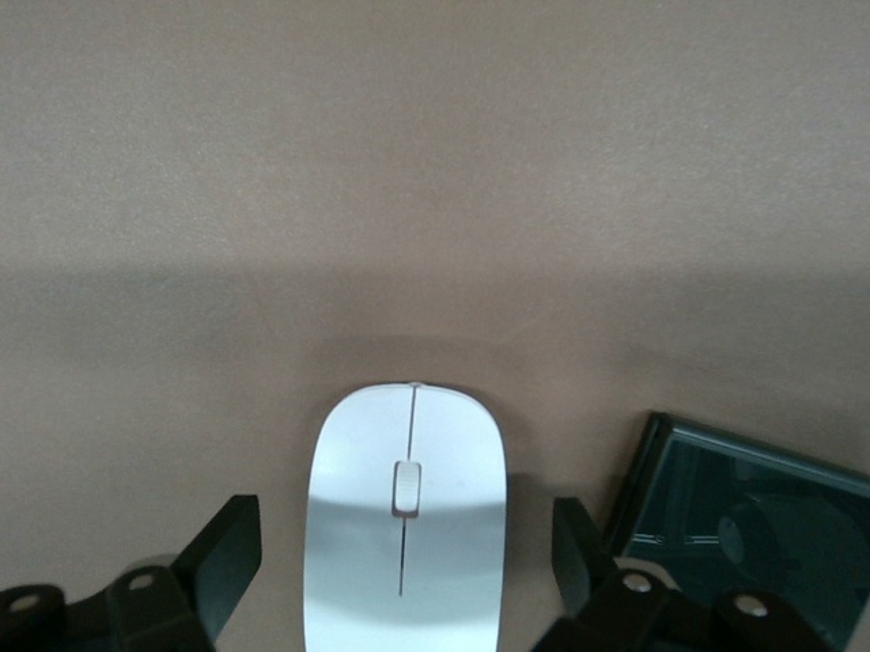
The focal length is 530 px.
you're the gripper. is the white mouse at pixel (x=404, y=524) less than 40 millimetres from your fingertips? Reply YES or NO.

YES

